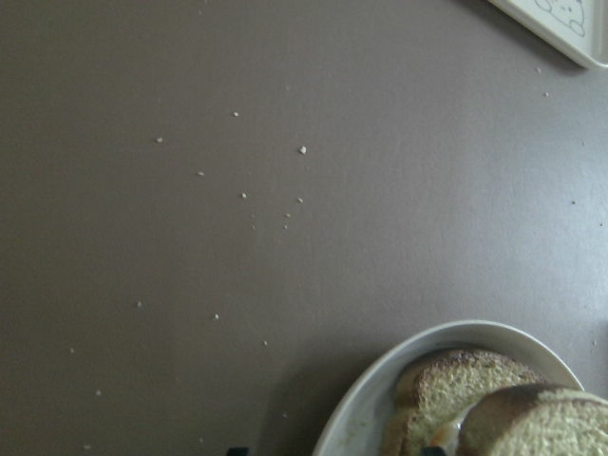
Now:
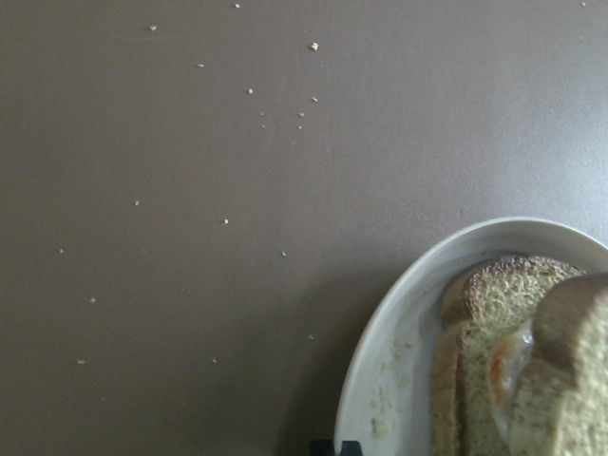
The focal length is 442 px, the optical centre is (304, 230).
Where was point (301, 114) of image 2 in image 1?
[288, 214]
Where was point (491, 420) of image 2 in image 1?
out of view
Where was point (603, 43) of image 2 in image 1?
[562, 130]
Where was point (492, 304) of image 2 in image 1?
[437, 394]
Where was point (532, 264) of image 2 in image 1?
[476, 359]
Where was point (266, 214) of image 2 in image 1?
[253, 307]
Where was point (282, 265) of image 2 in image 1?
[265, 353]
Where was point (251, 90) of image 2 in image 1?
[244, 194]
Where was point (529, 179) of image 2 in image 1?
[484, 264]
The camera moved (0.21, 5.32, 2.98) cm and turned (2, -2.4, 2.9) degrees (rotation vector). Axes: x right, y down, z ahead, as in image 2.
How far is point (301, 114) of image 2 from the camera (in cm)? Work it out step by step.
Match in image 1: (288, 214)
Lens distortion: small
Without the rotation = (288, 214) rotated by (-2, 2.4, -2.9) degrees = (306, 230)
Shift in y = 230 − 114 = 116 px
Pixels from centre = 230 − 230 = 0 px
Depth = (focal length × move down − pixels from centre × move ahead) ÷ shift = (442 × 5.32 − 0 × 2.98) ÷ 116 = (2351.44 − 0) ÷ 116 = 2351.44 ÷ 116 = 20.3 cm
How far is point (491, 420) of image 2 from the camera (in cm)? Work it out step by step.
Match in image 1: out of view, so can't triangulate
Estimated depth ≈ 14.9 cm
